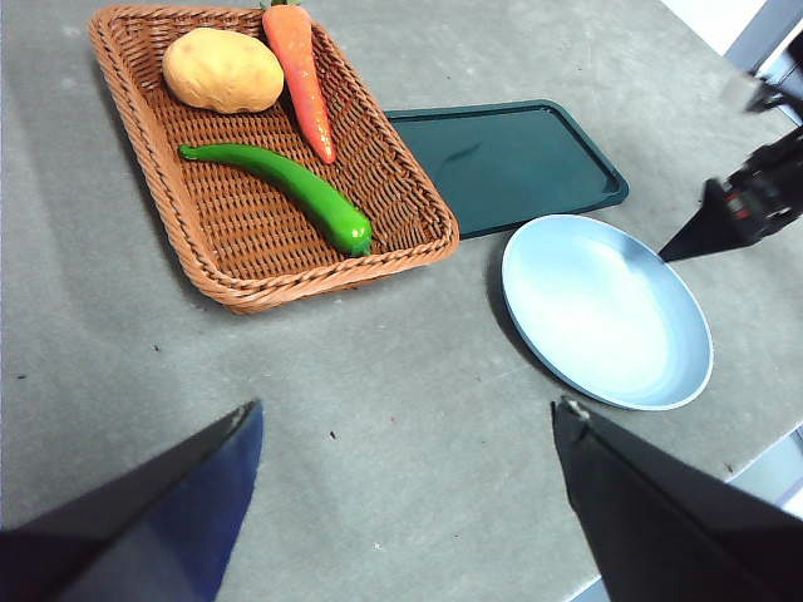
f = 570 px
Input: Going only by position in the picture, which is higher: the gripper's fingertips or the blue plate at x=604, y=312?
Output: the blue plate at x=604, y=312
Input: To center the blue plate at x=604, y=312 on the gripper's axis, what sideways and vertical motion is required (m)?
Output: 0.173 meters to the right, 0.117 meters down
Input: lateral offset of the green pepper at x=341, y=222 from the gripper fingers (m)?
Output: 0.050 meters to the left
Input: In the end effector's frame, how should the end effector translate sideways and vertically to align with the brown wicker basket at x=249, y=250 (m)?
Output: 0.116 meters to the left, 0.037 meters down
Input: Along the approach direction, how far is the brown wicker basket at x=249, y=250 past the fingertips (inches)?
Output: 11.1 inches
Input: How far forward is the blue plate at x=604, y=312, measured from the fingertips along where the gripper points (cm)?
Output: 36.1 centimeters
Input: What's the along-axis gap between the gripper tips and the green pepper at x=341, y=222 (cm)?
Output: 29.2 centimeters
